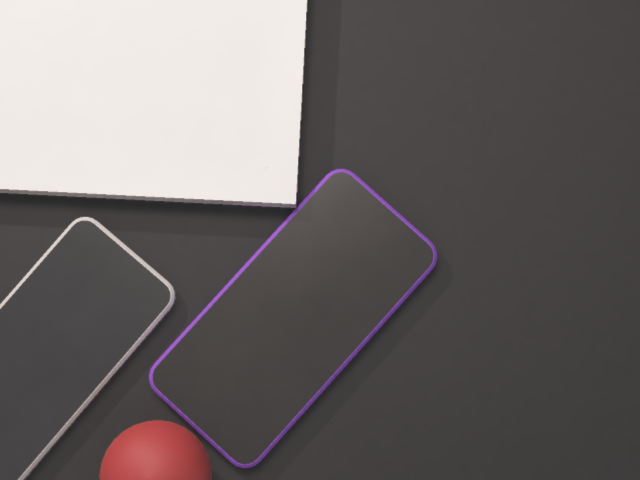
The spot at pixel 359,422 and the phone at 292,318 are 2.6 inches apart.
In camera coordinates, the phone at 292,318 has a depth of 25.0 inches.
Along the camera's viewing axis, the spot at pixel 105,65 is 25.9 inches out.
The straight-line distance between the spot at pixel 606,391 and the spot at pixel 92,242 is 11.3 inches.
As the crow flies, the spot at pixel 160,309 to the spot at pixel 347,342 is 4.0 inches.
